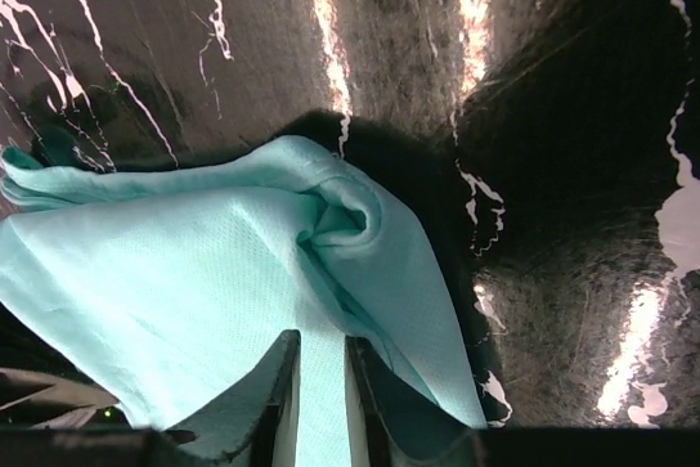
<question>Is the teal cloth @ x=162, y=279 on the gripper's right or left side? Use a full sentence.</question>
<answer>Relative to my fingers, the teal cloth @ x=162, y=279 is on my left.</answer>
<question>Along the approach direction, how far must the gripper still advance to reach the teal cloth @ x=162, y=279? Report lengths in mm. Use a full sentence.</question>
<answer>Along the tool axis, the teal cloth @ x=162, y=279 sits beyond the tool tip by 31 millimeters.</answer>
